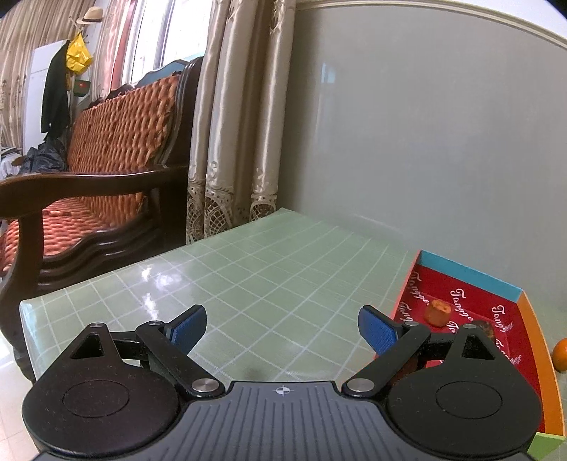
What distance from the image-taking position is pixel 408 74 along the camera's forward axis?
39.7 centimetres

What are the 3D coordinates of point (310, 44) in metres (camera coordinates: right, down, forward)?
(0.063, -0.467, 0.486)

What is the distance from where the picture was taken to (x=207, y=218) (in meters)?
0.56

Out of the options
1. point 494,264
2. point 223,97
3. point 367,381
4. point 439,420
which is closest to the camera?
point 439,420

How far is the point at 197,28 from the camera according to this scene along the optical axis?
0.82m

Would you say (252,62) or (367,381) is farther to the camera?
(252,62)

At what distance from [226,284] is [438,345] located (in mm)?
239

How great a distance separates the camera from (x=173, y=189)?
622mm

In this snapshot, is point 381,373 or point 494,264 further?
point 494,264

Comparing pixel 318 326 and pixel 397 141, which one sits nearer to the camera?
pixel 318 326

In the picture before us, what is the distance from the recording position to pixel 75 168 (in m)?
1.13

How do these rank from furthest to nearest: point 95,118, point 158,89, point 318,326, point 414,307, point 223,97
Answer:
point 95,118
point 158,89
point 223,97
point 414,307
point 318,326

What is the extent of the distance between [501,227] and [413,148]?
0.23 metres

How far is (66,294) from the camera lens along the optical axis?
0.21m

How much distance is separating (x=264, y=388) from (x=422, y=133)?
513 millimetres

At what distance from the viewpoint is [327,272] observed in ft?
1.12

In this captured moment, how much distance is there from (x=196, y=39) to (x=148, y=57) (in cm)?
61.8

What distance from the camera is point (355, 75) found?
45.9cm

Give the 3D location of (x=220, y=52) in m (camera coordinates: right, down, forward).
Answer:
(-0.138, -0.419, 0.453)

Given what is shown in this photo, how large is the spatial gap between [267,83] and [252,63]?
2.35 inches

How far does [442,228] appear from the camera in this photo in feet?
1.47

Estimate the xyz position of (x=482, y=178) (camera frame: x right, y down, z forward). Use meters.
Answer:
(0.364, -0.122, 0.375)

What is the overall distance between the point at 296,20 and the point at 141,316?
0.70 m
